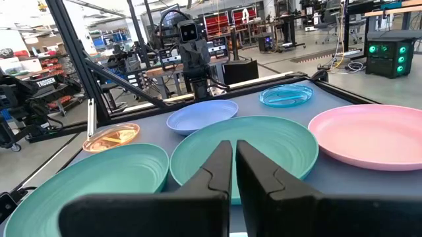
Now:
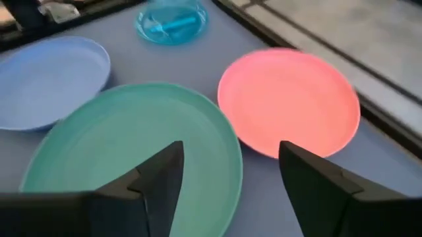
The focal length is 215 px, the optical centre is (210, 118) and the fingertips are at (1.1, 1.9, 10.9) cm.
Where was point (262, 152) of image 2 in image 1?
[336, 153]
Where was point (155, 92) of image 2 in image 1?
[263, 120]
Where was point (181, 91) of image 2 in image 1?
[281, 120]
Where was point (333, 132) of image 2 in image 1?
[416, 153]
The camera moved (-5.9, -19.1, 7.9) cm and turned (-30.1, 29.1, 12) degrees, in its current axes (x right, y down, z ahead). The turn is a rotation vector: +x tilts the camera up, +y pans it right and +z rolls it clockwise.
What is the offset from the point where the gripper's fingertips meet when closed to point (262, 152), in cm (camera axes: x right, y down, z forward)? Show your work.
In image 1: (336, 153)
Lens distortion: small
Without the rotation = (336, 153) rotated by (30.1, -29.1, -12) degrees = (210, 23)
Shift in y = 23 - 152 = -129 px
Pixels from centre = 23 - 118 = -95 px
Depth = (focal length * move down - pixels from centre * move ahead) / shift = (215 * (-19.1) - (-95) * 7.9) / (-129) = (-4106.5 - (-750.5)) / (-129) = -3356 / (-129) = 26.0 cm
Right of the camera = (x - centre x) * depth / focal length = (262 - 210) * 26.0 / 215 = 6.3 cm
Down from the camera = (y - centre y) * depth / focal length = (152 - 118) * 26.0 / 215 = 4.1 cm
Offset = (right, down, depth) - fingertips = (6.3, 4.1, 26.0) - (1.1, 1.9, 10.9) = (5.2, 2.2, 15.1) cm
Between the fingers? no
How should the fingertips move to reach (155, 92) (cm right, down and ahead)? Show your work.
In image 1: (263, 120)
Lens distortion: small
Without the rotation = (263, 120) rotated by (30.1, -29.1, -12) degrees = (134, -7)
Shift in y = -7 - 92 = -99 px
Pixels from centre = -7 - 118 = -125 px
Depth = (focal length * move down - pixels from centre * move ahead) / shift = (215 * (-19.1) - (-125) * 7.9) / (-99) = (-4106.5 - (-987.5)) / (-99) = -3119 / (-99) = 31.5 cm
Right of the camera = (x - centre x) * depth / focal length = (155 - 210) * 31.5 / 215 = -8.1 cm
Down from the camera = (y - centre y) * depth / focal length = (92 - 118) * 31.5 / 215 = -3.8 cm
Offset = (right, down, depth) - fingertips = (-8.1, -3.8, 31.5) - (1.1, 1.9, 10.9) = (-9.2, -5.7, 20.6) cm
Between the fingers? no
